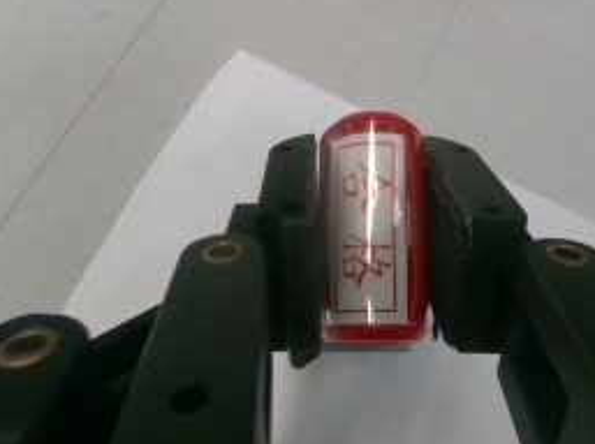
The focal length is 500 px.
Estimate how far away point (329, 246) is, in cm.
10.3
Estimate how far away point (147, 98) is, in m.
0.161
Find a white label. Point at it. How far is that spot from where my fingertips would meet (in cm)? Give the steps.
Where the fingertips would meet: pixel (355, 205), depth ≈ 10.8 cm
White label: pixel (369, 230), depth ≈ 10.1 cm
Ahead = object depth − fingertip depth = 10.1 − 10.8 = -0.7 cm
Right of the fingertips ≈ 0.2 cm
Down from the fingertips ≈ 0.5 cm
Total distance = √(ahead² + right² + down²) = √((-0.7)² + 0.2² + 0.5²) = 0.9 cm
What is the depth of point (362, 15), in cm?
17.7
